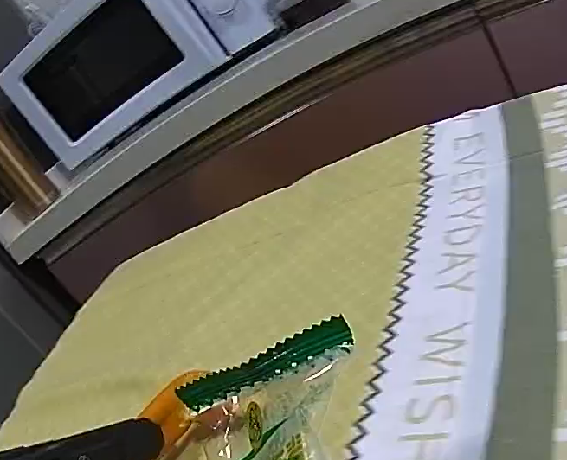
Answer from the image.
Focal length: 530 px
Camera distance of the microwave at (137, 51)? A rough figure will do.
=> The depth is 83 centimeters.
